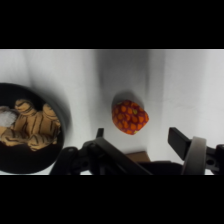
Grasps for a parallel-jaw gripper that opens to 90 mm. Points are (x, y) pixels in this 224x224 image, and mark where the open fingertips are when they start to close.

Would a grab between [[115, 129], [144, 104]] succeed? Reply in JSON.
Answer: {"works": true}

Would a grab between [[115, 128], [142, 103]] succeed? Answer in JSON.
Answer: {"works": true}

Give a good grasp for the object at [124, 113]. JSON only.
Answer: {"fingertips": [[109, 124], [147, 104]]}

